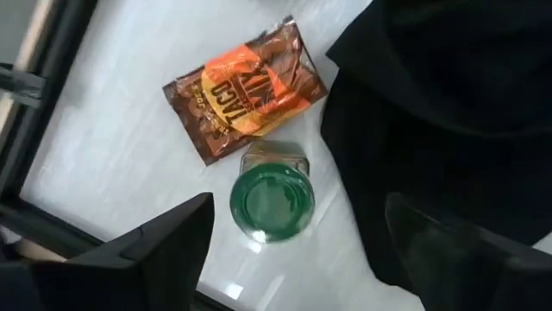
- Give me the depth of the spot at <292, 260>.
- 27.0 centimeters.
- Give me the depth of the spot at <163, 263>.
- 6.6 centimeters.
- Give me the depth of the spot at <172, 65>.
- 24.3 centimeters.
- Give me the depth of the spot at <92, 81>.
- 24.8 centimeters.
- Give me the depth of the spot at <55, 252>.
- 26.5 centimeters.
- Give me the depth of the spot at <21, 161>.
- 25.4 centimeters.
